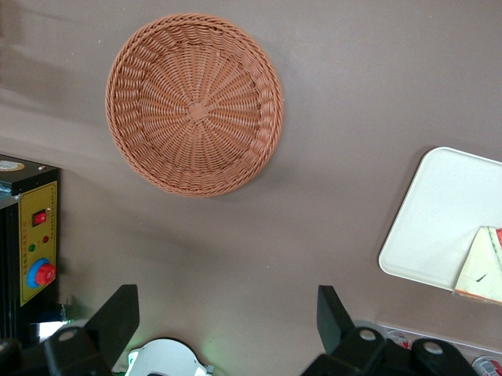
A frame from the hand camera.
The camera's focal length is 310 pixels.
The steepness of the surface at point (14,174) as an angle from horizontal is 89°.
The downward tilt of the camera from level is 74°.
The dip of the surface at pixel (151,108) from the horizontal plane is 3°.
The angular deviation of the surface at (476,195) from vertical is 90°.
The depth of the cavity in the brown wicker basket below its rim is 4.3 centimetres.
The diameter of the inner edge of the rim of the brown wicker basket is 27.4 centimetres.
